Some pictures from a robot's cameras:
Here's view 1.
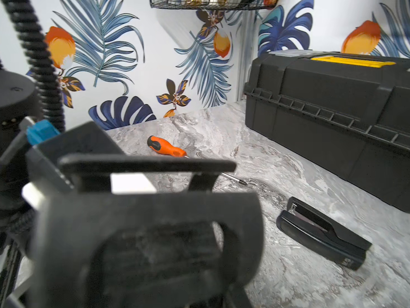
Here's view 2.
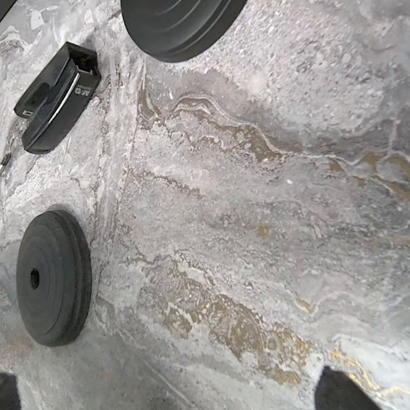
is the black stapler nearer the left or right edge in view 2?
left
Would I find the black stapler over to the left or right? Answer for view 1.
right
